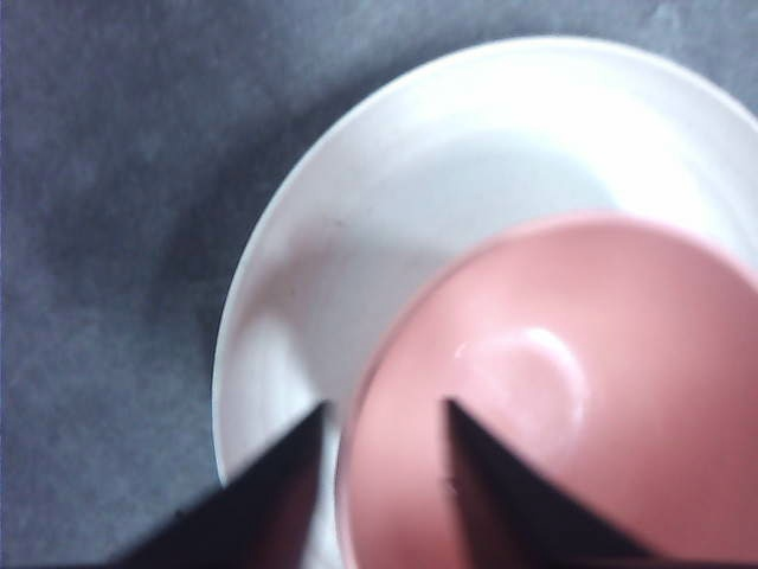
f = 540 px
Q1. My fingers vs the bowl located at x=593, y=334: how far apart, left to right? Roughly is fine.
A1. Right 6 centimetres.

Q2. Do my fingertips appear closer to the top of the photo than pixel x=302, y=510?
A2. Yes.

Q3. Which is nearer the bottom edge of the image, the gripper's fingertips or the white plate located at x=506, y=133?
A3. The gripper's fingertips.

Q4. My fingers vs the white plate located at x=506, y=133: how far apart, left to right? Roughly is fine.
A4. Right 4 centimetres.

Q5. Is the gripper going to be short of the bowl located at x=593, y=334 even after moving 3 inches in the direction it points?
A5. No.

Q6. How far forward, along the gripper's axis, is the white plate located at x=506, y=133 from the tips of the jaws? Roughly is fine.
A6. 8 centimetres.

